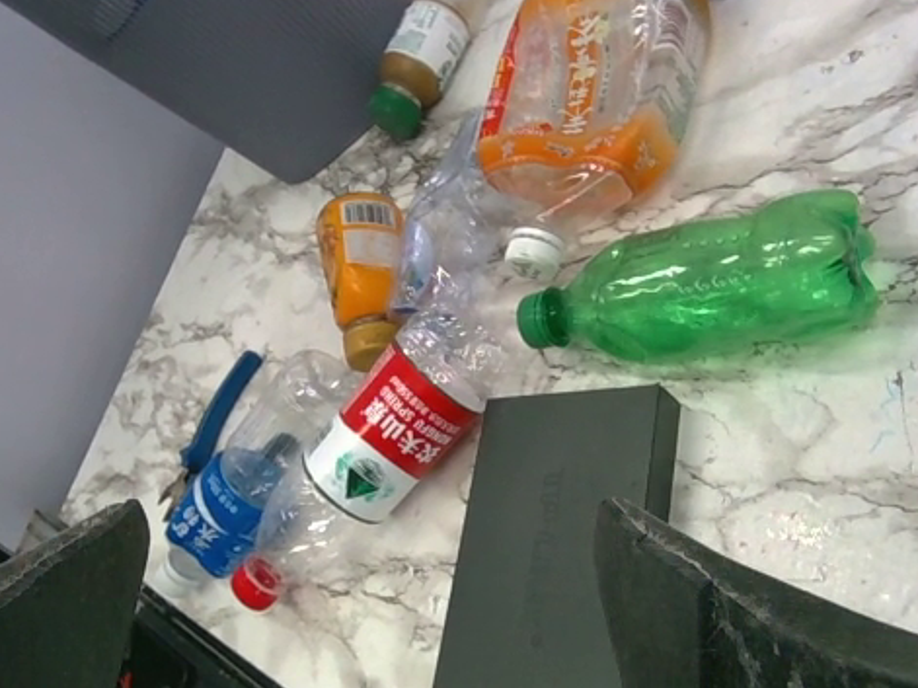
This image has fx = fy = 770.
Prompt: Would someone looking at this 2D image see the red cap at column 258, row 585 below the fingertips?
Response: Yes.

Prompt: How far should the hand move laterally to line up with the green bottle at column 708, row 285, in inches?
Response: Roughly 5.5 in right for the green bottle at column 708, row 285.

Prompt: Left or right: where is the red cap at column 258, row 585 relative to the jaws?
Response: My answer: left.

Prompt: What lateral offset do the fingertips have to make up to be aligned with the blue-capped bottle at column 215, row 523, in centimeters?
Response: Best guess: 11.2 cm left.

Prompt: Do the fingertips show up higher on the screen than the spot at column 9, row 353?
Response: No.

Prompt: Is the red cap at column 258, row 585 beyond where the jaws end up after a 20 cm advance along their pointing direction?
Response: no

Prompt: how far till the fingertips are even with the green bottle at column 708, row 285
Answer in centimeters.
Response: About 17.0 cm.

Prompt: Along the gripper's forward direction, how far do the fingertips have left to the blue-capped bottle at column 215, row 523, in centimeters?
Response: I'd say 19.2 cm.

